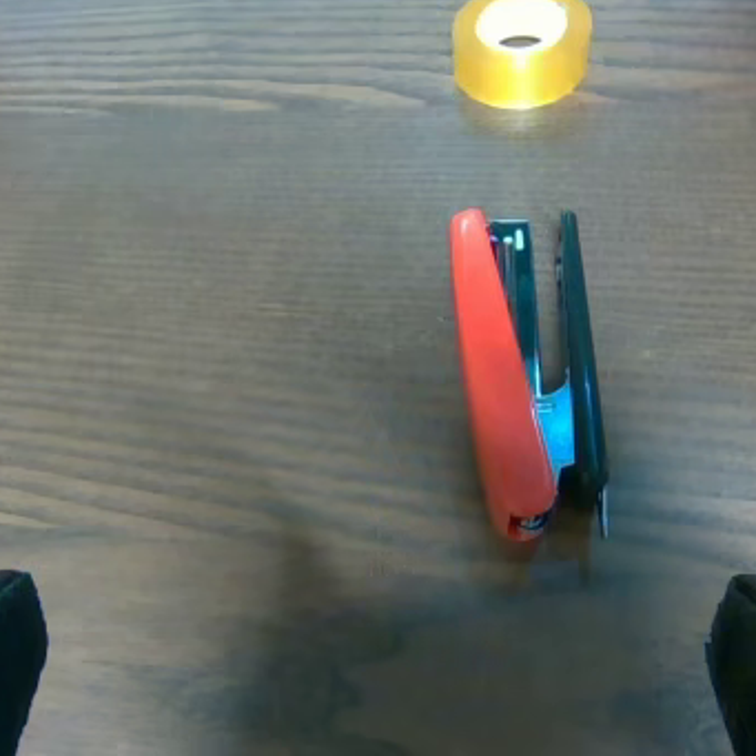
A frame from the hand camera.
Operator: Trimming the picture strip by strip from its bottom, does the stapler survive longer than the tape roll?
[A] no [B] yes
Robot: A
Operator: Would you need to add to the stapler's x-coordinate to reach the centre's x?
[A] no [B] yes
Robot: A
Operator: Suppose the stapler gets bumped rightward in the photo. Does that move it toward the centre?
[A] yes [B] no
Robot: B
Operator: Applying a synthetic depth-of-field filter focused right near the lens, which would lose less detail, the tape roll or the stapler?
[A] the stapler [B] the tape roll
Robot: A
Operator: Switching sharp focus from the stapler to the tape roll, should the focus distance move farther or nearer?
[A] nearer [B] farther
Robot: B
